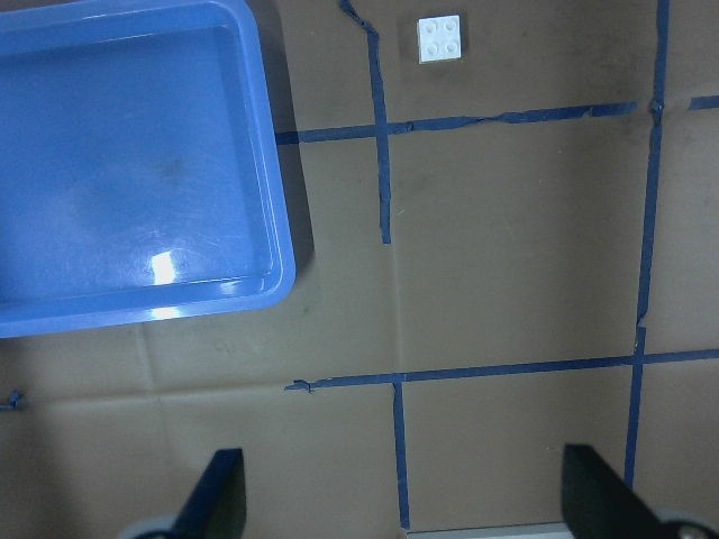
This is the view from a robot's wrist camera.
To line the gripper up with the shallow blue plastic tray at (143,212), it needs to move 8.3 in left.
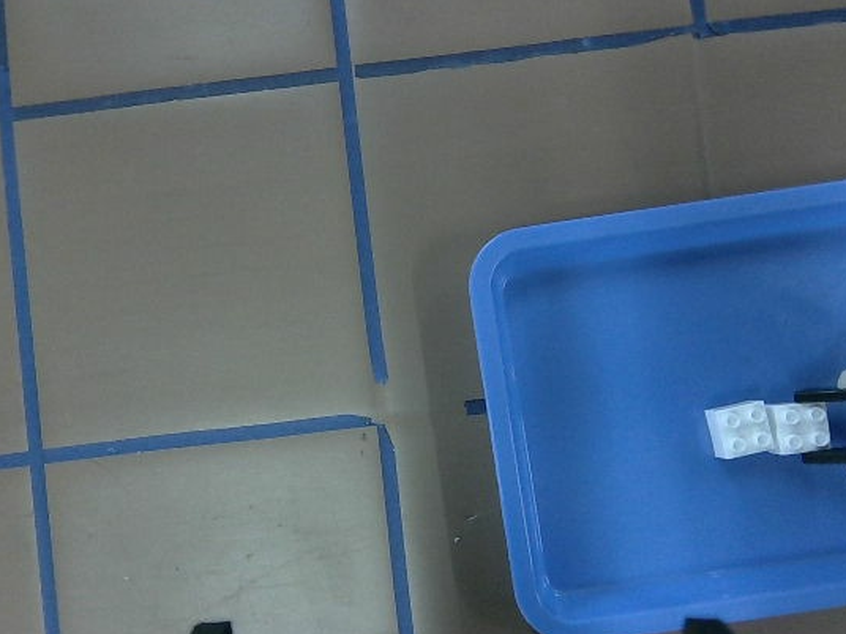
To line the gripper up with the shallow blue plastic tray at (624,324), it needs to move 5.3 in right.
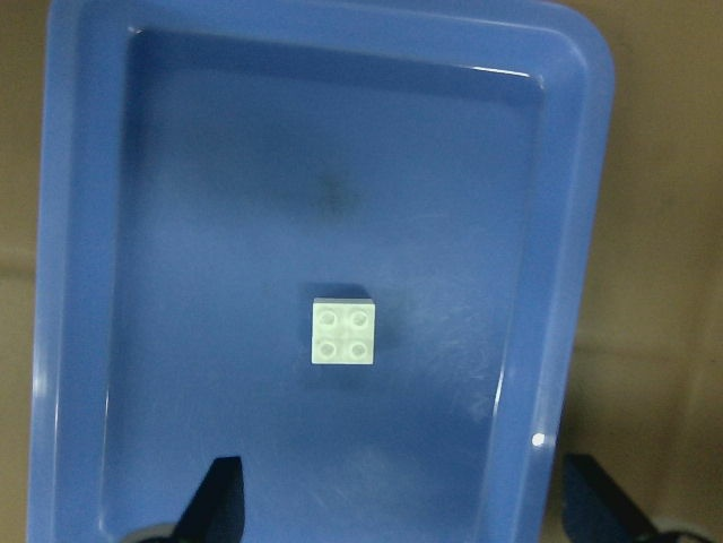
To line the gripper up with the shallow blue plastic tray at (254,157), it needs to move 3.0 in left.
